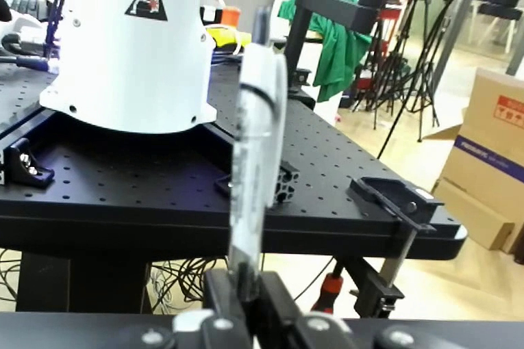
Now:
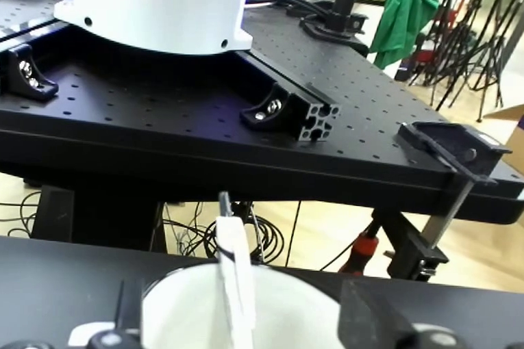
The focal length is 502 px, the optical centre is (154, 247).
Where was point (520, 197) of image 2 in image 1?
[456, 237]
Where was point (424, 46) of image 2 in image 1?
[362, 75]
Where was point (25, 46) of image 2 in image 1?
[24, 140]
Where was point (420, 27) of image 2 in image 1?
[357, 60]
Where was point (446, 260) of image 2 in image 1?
[402, 296]
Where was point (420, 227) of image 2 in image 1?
[378, 268]
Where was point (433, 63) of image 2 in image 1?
[373, 90]
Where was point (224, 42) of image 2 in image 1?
[193, 118]
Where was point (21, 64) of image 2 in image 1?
[21, 157]
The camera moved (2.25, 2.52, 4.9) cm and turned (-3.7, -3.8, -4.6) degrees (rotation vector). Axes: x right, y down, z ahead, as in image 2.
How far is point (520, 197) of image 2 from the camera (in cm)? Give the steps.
In image 1: (456, 237)
Lens distortion: small
With the camera's turn undone = (456, 237) rotated by (3.7, 3.8, 4.6) degrees = (505, 230)
Disparity in y = 230 - 197 = 33 px
Pixels from centre = 230 - 247 = -17 px
Depth = (focal length * move down - pixels from centre * move ahead) / disparity = (502 * 2.52 - (-17) * 4.9) / 33 = (1265.04 - (-83.3)) / 33 = 1348.34 / 33 = 40.9 cm
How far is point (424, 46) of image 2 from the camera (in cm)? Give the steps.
In image 1: (362, 75)
Lens distortion: small
With the camera's turn undone = (362, 75) rotated by (3.7, 3.8, 4.6) degrees = (423, 52)
Disparity in y = 52 - 46 = 6 px, too small to triangulate
Depth ~ 381.9 cm
